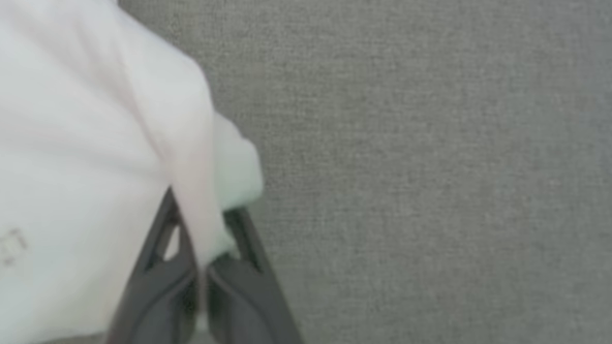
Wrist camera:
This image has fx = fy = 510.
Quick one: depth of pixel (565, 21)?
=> Close to 0.243 m.
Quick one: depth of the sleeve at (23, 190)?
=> Close to 0.110 m.
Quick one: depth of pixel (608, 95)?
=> Close to 0.243 m.
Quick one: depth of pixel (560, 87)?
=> Close to 0.234 m.
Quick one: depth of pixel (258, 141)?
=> Close to 0.180 m.
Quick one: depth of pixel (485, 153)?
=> Close to 0.213 m.
